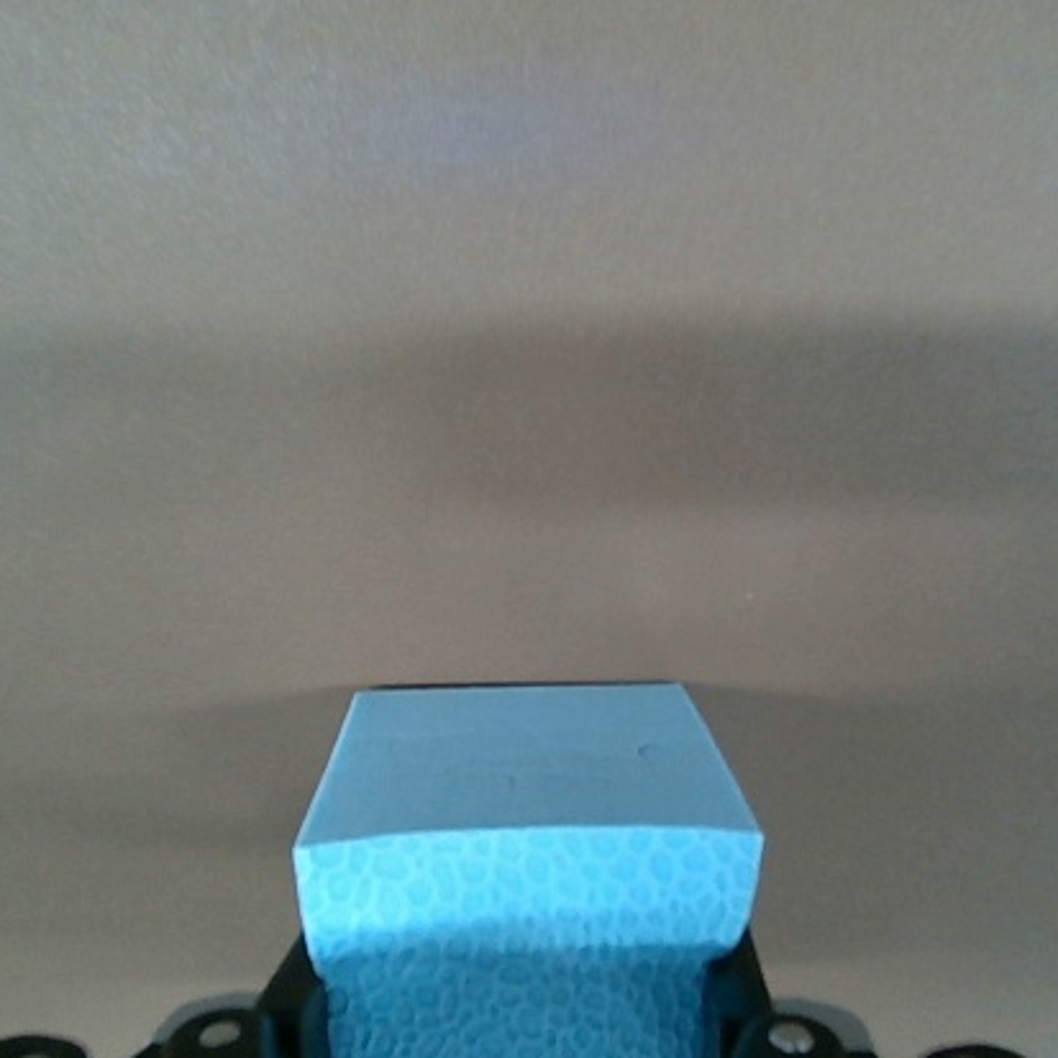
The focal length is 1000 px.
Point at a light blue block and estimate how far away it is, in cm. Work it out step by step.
Pixel: (526, 859)
Endpoints: (308, 941), (736, 941)
Apparent size = 736 - 308 = 428 px
Physical size ≈ 5.7 cm
Distance from the camera = focal length * physical size / apparent size = 1000 * 5.7 / 428 = 13.3 cm
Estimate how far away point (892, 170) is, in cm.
15.8
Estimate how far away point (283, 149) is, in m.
0.15
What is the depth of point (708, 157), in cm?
15.6
